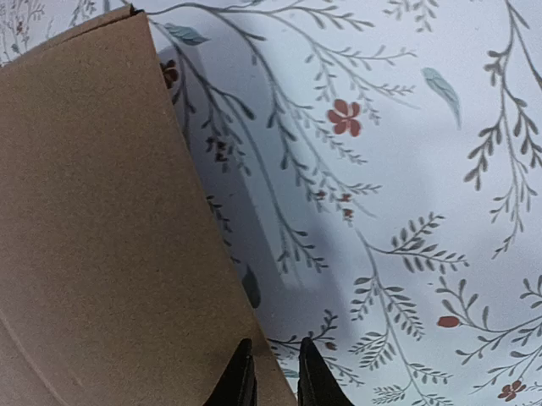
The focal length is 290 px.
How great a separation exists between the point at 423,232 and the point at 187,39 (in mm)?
133

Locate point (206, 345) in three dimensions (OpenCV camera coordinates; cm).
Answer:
(-2.3, 5.1, 9.1)

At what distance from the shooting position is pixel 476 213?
3.67 inches

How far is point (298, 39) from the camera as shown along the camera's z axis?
100mm

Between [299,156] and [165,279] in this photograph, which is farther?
[299,156]

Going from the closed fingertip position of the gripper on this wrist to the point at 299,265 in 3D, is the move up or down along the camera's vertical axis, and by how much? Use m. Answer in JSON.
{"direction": "up", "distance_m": 0.024}

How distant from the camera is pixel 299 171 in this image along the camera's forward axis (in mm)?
116

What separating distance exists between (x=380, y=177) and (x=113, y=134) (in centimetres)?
9.3

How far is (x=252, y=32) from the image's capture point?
0.345 feet

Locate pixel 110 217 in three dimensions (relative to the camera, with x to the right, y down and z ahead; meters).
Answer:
(-0.048, 0.005, 0.077)

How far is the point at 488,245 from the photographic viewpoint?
94 millimetres

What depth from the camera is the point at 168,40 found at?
119mm

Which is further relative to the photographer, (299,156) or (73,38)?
(299,156)

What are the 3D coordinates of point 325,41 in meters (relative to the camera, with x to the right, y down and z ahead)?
(0.020, -0.061, 0.097)

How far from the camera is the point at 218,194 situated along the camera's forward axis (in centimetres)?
13.3

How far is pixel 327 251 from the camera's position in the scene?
12.1 cm

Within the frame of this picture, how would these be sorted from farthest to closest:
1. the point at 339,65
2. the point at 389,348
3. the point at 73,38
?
the point at 389,348 → the point at 339,65 → the point at 73,38

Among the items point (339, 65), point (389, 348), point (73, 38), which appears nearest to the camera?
point (73, 38)

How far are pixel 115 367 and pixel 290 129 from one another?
10.9 centimetres

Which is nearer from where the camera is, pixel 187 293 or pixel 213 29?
pixel 187 293

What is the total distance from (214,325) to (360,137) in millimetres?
85

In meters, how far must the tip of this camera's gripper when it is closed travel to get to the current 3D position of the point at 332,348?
0.057

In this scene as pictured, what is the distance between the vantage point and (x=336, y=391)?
2.37 inches

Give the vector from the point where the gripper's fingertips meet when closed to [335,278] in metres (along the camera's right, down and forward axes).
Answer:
(0.027, -0.018, 0.030)

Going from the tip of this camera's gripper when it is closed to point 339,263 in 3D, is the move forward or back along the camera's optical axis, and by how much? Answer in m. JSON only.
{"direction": "forward", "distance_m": 0.027}

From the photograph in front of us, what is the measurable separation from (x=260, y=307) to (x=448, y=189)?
106 millimetres

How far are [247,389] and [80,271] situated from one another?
2.38 inches
